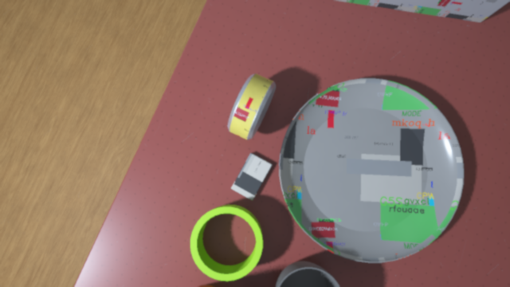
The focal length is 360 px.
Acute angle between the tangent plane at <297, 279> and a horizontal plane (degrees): 0°
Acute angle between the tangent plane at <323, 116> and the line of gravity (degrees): 66°
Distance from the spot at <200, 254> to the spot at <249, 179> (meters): 0.12 metres
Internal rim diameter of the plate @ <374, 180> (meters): 0.25 metres
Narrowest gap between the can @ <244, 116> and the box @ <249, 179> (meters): 0.02 metres
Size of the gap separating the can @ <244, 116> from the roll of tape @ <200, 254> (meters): 0.09 metres
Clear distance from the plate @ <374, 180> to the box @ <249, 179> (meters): 0.02 metres
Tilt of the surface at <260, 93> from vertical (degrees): 73°
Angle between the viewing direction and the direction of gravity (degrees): 6°
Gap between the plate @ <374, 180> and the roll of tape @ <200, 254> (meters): 0.05 metres
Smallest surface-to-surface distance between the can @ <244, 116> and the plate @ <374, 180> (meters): 0.04 metres
